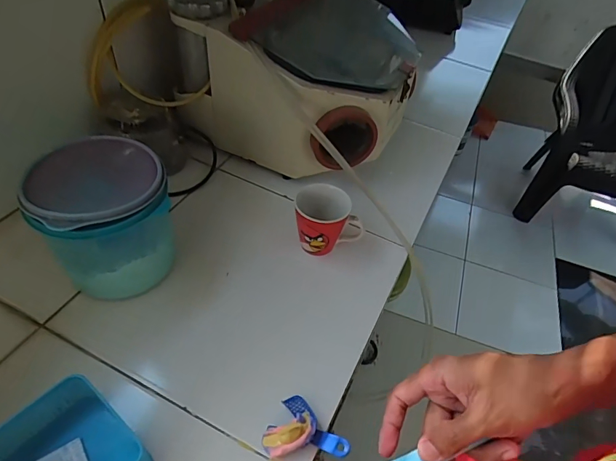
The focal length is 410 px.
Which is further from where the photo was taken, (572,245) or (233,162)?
(572,245)

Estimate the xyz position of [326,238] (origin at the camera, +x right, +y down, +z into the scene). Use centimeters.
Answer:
(3.0, 1.3, 63.9)

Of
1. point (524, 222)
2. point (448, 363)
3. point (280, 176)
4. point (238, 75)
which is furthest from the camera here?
point (524, 222)

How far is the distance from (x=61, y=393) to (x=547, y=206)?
224.6 cm

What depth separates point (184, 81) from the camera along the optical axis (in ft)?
2.54

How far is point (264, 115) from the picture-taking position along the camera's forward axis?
725 millimetres

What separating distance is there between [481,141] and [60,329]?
243.5 cm

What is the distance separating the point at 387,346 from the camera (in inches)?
58.74

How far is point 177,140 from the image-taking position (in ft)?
2.51

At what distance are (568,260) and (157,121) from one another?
6.326ft

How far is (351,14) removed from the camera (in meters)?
0.95

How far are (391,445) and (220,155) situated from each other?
647 millimetres

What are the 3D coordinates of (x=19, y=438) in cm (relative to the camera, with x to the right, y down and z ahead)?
(-30.9, 22.4, 44.0)

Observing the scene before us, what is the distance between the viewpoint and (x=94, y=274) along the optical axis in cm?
53.6

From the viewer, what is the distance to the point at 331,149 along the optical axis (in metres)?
0.66

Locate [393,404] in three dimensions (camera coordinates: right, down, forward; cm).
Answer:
(6.7, 13.6, 31.6)

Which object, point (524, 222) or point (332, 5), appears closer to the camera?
point (332, 5)

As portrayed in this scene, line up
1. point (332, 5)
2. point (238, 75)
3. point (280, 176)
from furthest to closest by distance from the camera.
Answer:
1. point (332, 5)
2. point (280, 176)
3. point (238, 75)

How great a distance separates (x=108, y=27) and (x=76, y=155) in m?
0.30

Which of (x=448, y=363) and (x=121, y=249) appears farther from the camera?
(x=121, y=249)

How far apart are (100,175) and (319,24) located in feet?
2.28

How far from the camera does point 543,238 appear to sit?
2.01 metres

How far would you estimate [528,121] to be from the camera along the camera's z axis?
2.56m
